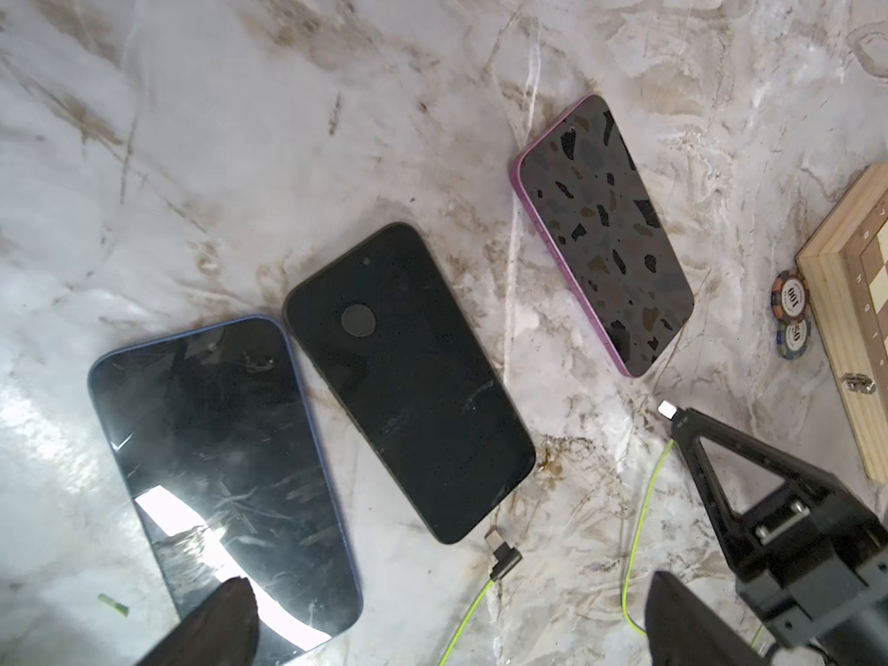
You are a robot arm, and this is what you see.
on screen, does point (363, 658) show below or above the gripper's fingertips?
below
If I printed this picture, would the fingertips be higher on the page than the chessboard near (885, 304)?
no
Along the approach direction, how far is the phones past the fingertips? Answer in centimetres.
12 cm
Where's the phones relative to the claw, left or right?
left
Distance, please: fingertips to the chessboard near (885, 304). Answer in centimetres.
42 cm
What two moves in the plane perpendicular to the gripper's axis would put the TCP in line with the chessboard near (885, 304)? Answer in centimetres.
right 33 cm, down 4 cm
